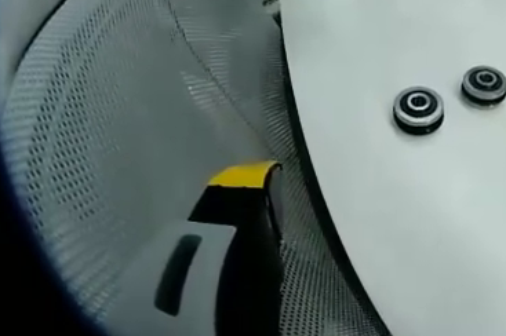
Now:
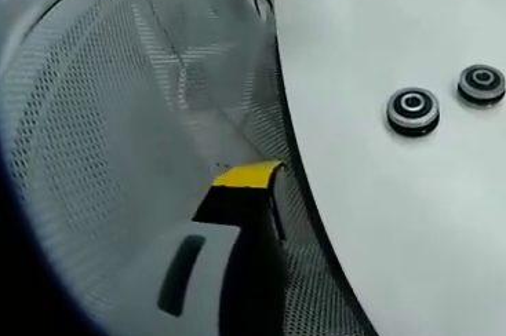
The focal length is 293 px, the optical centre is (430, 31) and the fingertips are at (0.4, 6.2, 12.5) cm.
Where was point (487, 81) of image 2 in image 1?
[489, 83]
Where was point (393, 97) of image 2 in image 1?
[399, 96]
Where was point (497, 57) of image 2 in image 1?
[499, 58]
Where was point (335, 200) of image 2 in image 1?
[344, 194]
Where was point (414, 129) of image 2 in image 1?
[419, 128]
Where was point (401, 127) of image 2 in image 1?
[407, 125]
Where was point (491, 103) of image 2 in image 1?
[493, 104]
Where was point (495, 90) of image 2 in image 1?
[497, 91]
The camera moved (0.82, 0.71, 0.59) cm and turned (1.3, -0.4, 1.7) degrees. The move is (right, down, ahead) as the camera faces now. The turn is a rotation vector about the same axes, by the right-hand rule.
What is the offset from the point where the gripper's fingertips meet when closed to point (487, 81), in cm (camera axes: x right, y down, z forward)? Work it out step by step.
Match in image 1: (489, 83)
Lens distortion: small
Corrected for the turn = (489, 83) rotated by (-1.3, 0.4, -1.7) degrees = (493, 88)
Parallax in y = 88 − 81 = 7 px, too small to triangulate
Estimated depth ≈ 25.6 cm
Right of the camera ≈ 5.1 cm
Down from the camera ≈ 4.6 cm
From the fingertips = (right, down, depth) − fingertips = (5.1, 4.6, 25.6) − (0.4, 6.2, 12.5) = (4.7, -1.6, 13.1) cm
If I closed now, would that point be between the fingertips? no
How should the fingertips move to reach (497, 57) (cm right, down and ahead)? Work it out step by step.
Match in image 1: (499, 58)
Lens distortion: small
Corrected for the turn = (499, 58) rotated by (-1.3, 0.4, -1.7) degrees = (502, 63)
Parallax in y = 63 − 57 = 6 px, too small to triangulate
Estimated depth ≈ 32.0 cm
Right of the camera = (x − centre x) × depth ÷ focal length = (497 − 430) × 32.0 ÷ 293 = 7.3 cm
Down from the camera = (y − centre y) × depth ÷ focal length = (57 − 31) × 32.0 ÷ 293 = 2.8 cm
From the fingertips = (right, down, depth) − fingertips = (7.3, 2.8, 32.0) − (0.4, 6.2, 12.5) = (6.9, -3.4, 19.5) cm
If I closed now, would that point be between the fingertips? no
